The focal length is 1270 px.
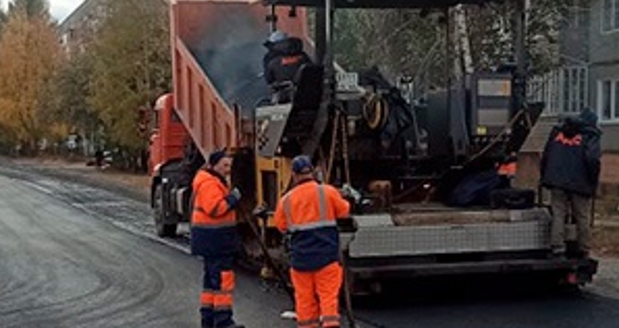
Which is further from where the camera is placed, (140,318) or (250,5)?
(250,5)

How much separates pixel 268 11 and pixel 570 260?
442 cm

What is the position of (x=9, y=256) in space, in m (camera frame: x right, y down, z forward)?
(-4.34, 1.34, 18.15)

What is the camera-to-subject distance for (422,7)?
1396cm

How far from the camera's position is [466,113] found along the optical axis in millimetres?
12853

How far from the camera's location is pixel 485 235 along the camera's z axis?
11.9 metres

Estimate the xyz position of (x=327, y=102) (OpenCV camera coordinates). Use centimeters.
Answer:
(16, -59, 1228)

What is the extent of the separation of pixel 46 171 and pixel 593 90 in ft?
102

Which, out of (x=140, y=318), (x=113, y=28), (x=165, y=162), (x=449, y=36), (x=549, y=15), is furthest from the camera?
(x=113, y=28)

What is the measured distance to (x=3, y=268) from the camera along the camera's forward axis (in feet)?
54.3

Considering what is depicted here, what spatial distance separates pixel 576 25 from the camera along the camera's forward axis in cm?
3597

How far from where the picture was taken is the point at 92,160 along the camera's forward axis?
217 ft

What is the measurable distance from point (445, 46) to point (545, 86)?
69.6 feet

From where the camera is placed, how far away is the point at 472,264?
38.7 ft

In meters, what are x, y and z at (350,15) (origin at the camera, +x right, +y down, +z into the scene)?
(0.43, -1.58, 13.75)

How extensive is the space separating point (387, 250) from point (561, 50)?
2451 cm

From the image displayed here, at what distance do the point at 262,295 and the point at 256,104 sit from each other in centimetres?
239

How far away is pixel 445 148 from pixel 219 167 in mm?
2725

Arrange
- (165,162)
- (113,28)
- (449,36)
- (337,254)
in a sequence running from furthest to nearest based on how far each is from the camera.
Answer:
(113,28)
(165,162)
(449,36)
(337,254)

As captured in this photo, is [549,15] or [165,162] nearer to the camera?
[165,162]

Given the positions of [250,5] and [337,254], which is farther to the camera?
[250,5]

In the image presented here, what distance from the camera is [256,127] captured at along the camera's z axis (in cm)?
1375

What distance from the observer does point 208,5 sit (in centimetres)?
1768
